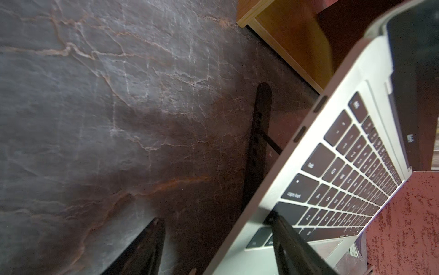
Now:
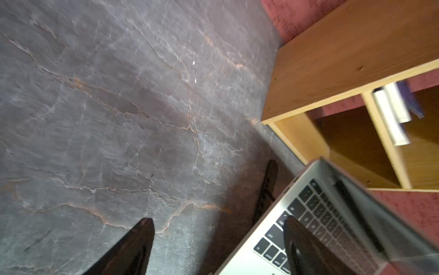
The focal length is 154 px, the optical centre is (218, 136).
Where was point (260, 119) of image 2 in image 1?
[236, 17]
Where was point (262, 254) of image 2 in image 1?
[262, 243]
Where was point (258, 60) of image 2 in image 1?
out of view
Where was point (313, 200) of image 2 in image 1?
[349, 137]
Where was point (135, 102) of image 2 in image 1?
out of view
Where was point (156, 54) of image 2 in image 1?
out of view
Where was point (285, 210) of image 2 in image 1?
[298, 172]
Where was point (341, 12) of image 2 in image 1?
out of view
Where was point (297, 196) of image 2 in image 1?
[321, 140]
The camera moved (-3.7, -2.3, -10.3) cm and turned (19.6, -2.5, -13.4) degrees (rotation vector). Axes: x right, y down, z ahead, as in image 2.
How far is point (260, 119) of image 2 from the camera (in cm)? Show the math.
In image 1: (236, 17)
Lens distortion: small, but non-square pixels can throw off triangulation
Estimated depth ≈ 33.4 cm
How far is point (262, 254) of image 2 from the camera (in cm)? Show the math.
In image 1: (262, 243)
Lens distortion: small, but non-square pixels can throw off triangulation
Estimated depth ≈ 17.6 cm
